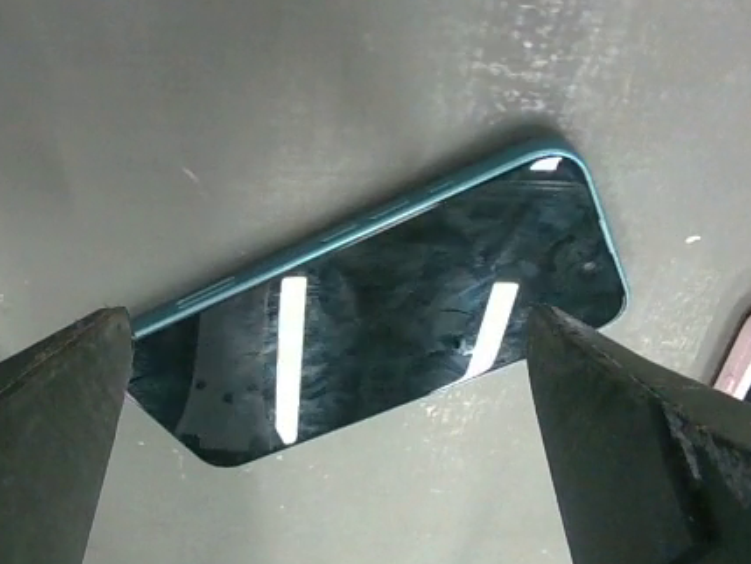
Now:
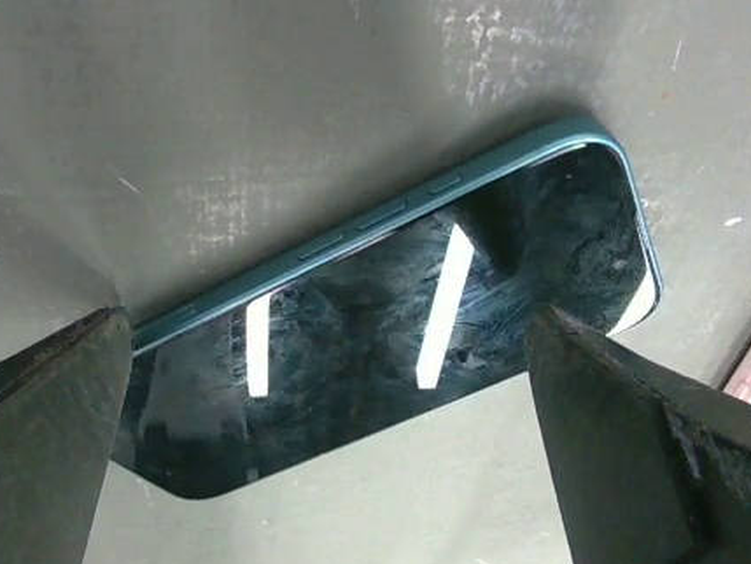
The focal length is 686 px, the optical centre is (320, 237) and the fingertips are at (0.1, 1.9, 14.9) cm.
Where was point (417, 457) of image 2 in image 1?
[423, 447]
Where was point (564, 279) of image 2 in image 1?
[541, 276]
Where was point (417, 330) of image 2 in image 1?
[417, 313]
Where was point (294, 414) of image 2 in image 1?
[312, 386]
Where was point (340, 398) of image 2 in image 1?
[351, 374]
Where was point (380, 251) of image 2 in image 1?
[387, 238]
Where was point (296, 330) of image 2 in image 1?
[317, 304]
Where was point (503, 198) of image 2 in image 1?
[487, 199]
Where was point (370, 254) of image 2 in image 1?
[378, 241]
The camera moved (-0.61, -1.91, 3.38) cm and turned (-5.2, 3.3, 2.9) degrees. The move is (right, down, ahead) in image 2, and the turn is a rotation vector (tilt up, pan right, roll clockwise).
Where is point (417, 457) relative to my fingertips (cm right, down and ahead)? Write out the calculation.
In image 1: (423, 447)
Lens distortion: small
Corrected for the turn = (423, 447) rotated by (5.2, -3.3, -2.9) degrees = (390, 375)
Shift in y = 375 − 457 = -82 px
Pixels from centre = 375 − 237 = 138 px
Depth = (focal length × move down − pixels from centre × move ahead) ÷ shift = (686 × (-1.91) − 138 × 3.38) ÷ (-82) = (-1310.26 − 466.44) ÷ (-82) = -1776.7 ÷ (-82) = 21.7 cm
Right of the camera = (x − centre x) × depth ÷ focal length = (417 − 320) × 21.7 ÷ 686 = 3.1 cm
Down from the camera = (y − centre y) × depth ÷ focal length = (457 − 237) × 21.7 ÷ 686 = 7.0 cm
Offset = (right, down, depth) − fingertips = (3.1, 7.0, 21.7) − (0.1, 1.9, 14.9) = (3.0, 5.1, 6.8) cm
Between the fingers? no
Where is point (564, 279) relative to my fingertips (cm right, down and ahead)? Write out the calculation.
In image 1: (541, 276)
Lens distortion: small
Corrected for the turn = (541, 276) rotated by (5.2, -3.3, -2.9) degrees = (498, 204)
Shift in y = 204 − 279 = -75 px
Pixels from centre = 204 − 237 = -33 px
Depth = (focal length × move down − pixels from centre × move ahead) ÷ shift = (686 × (-1.91) − (-33) × 3.38) ÷ (-75) = (-1310.26 − (-111.54)) ÷ (-75) = -1198.72 ÷ (-75) = 16.0 cm
Right of the camera = (x − centre x) × depth ÷ focal length = (564 − 320) × 16.0 ÷ 686 = 5.7 cm
Down from the camera = (y − centre y) × depth ÷ focal length = (279 − 237) × 16.0 ÷ 686 = 1.0 cm
Offset = (right, down, depth) − fingertips = (5.7, 1.0, 16.0) − (0.1, 1.9, 14.9) = (5.6, -0.9, 1.1) cm
Between the fingers? no
